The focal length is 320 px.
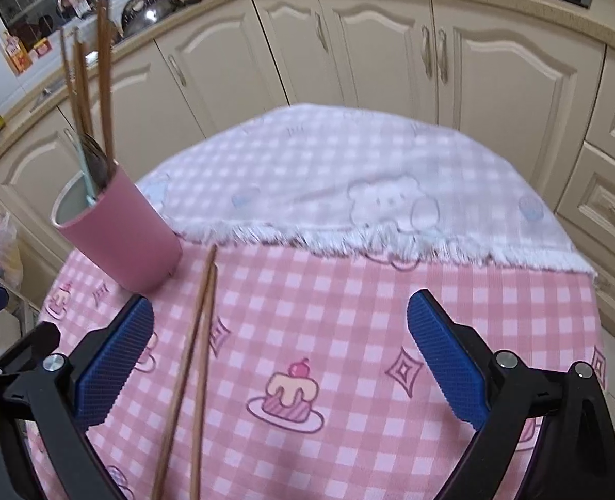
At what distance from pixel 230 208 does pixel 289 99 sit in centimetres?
124.5

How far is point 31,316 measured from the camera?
819 mm

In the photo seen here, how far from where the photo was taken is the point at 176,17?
0.844 metres

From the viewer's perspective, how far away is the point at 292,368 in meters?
0.214

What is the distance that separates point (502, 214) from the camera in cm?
23.2

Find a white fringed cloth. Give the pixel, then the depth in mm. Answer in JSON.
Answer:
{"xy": [356, 191], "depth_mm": 285}

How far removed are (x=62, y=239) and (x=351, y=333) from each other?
134.9 cm

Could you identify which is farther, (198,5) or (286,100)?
(286,100)

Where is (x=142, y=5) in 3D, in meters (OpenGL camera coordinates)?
(-0.711, 1.042, -0.938)

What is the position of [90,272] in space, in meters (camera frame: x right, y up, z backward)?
(-0.254, -0.036, -0.315)

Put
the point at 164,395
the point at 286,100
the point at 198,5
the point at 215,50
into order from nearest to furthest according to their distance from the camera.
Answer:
1. the point at 164,395
2. the point at 198,5
3. the point at 215,50
4. the point at 286,100

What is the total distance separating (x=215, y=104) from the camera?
1.171 meters

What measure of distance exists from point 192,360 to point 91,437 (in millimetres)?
134

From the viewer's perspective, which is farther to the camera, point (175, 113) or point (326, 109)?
point (175, 113)

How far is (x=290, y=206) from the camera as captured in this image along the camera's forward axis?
0.966 ft

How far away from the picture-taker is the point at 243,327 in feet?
0.790

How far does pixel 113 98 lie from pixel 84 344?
116.8 centimetres

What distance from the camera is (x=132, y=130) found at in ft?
3.322
